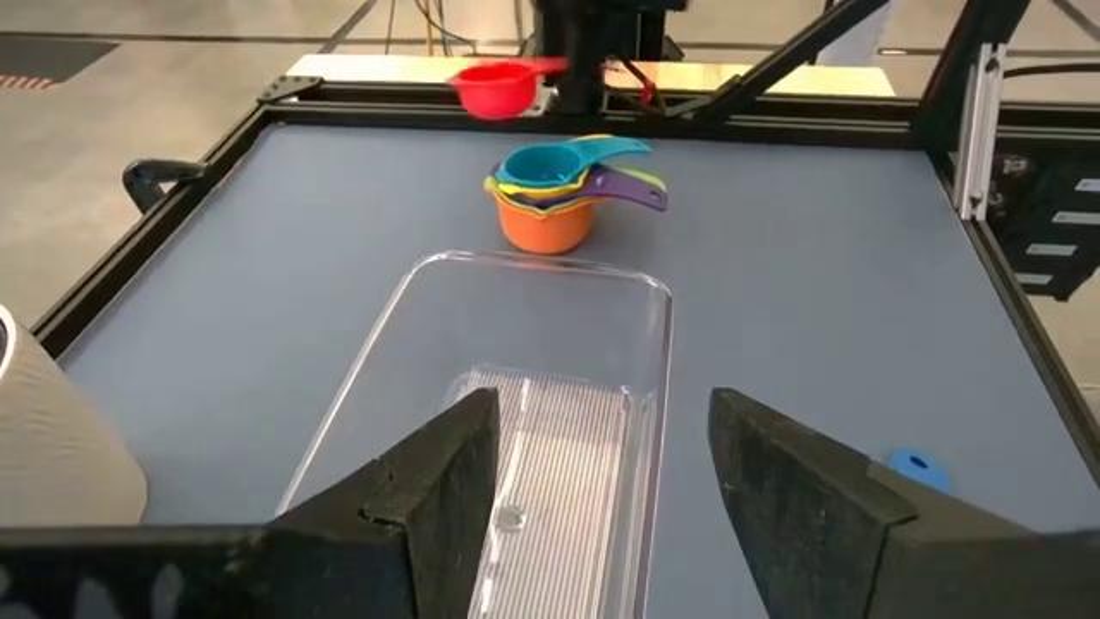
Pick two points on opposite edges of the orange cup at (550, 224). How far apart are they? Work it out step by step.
True span ≈ 7.3 cm
Edges: (501, 222), (590, 227)
Span in pixels = √((590 - 501)² + (227 - 222)²) = 89 px
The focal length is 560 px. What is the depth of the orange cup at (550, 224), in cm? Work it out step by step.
Depth = focal length · true span / span in pixels = 560 · 7.3 / 89 = 45.9 cm
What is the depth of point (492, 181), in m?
0.445
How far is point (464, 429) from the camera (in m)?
0.086
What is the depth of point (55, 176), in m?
2.127
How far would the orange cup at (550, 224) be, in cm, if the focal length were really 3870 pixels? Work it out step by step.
Depth = focal length · true span / span in pixels = 3870 · 7.3 / 89 = 317.4 cm
